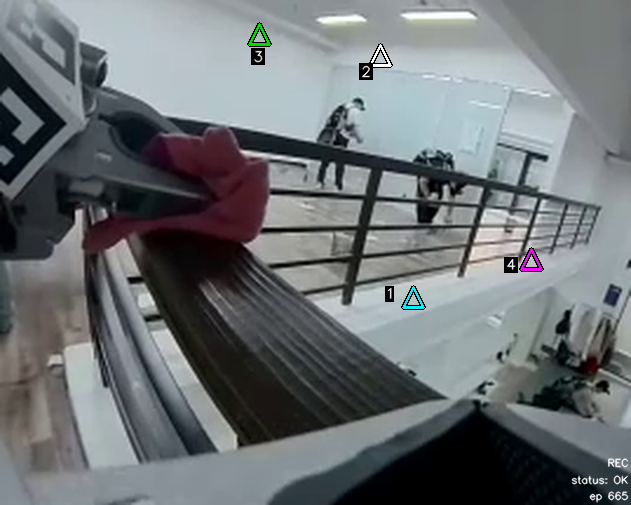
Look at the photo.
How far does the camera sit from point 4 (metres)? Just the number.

3.74

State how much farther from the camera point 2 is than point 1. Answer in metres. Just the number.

3.70

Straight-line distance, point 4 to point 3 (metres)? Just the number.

6.04

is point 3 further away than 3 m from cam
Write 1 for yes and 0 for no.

1

